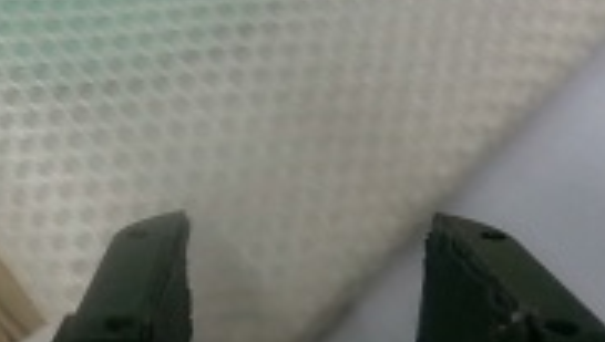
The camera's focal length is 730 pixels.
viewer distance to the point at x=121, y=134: 13 centimetres
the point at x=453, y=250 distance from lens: 9 centimetres
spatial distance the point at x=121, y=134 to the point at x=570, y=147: 9 centimetres
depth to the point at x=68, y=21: 14 centimetres
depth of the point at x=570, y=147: 14 centimetres
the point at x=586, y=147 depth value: 14 centimetres
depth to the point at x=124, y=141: 13 centimetres
